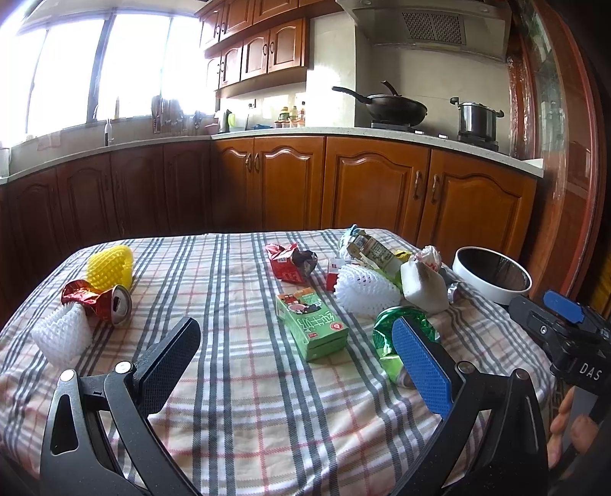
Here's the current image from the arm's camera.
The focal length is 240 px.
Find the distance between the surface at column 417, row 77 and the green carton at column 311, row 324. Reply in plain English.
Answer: The distance separating the surface at column 417, row 77 and the green carton at column 311, row 324 is roughly 152.3 cm.
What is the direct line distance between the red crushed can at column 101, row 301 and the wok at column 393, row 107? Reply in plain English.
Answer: Going straight from the red crushed can at column 101, row 301 to the wok at column 393, row 107 covers 118.1 cm.
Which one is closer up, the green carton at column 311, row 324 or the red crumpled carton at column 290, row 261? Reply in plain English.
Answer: Of the red crumpled carton at column 290, row 261 and the green carton at column 311, row 324, the one nearer the lens is the green carton.
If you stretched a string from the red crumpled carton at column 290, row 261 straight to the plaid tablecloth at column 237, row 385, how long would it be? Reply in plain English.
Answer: The 3D distance between the red crumpled carton at column 290, row 261 and the plaid tablecloth at column 237, row 385 comes to 18.5 cm.
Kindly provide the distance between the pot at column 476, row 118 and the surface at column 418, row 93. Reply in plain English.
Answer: The pot at column 476, row 118 and the surface at column 418, row 93 are 50.9 cm apart.
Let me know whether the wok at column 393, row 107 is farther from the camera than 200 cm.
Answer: No.
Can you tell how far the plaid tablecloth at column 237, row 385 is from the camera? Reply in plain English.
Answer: From the viewpoint of this photo, the plaid tablecloth at column 237, row 385 is 18.6 cm away.
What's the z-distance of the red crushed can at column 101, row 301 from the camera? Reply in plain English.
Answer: The red crushed can at column 101, row 301 has a depth from the camera of 19.5 cm.
